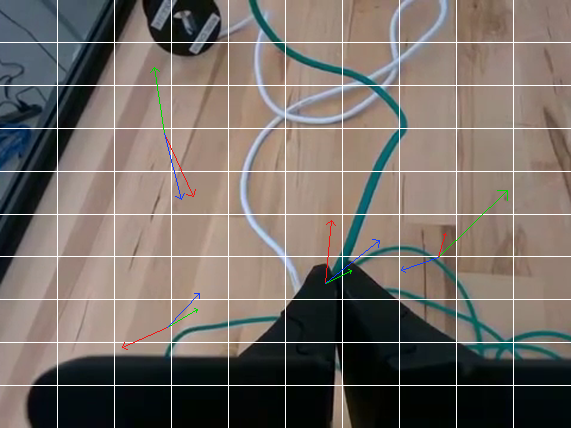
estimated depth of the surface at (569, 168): 23.7 cm.
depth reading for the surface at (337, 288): 8.9 cm.
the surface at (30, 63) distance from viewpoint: 191.4 cm.
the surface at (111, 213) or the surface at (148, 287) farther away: The surface at (111, 213).
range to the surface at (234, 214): 29.4 cm.
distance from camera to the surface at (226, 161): 31.9 cm.
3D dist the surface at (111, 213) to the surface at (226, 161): 10.8 cm.
